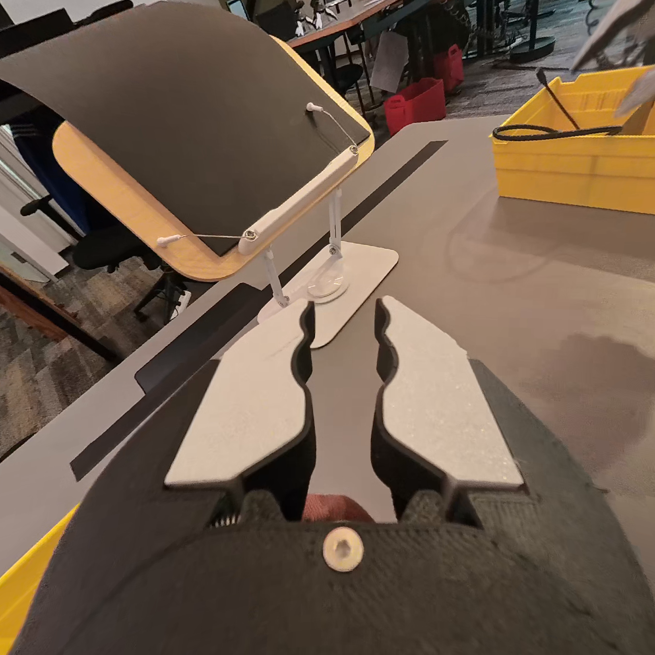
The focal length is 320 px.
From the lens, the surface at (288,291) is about 56.7 cm away.
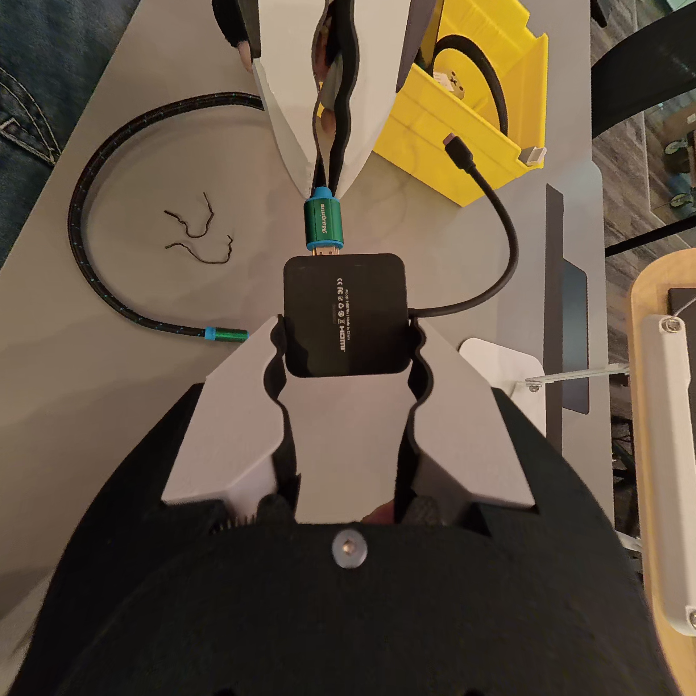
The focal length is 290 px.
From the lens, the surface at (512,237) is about 17.6 cm away.
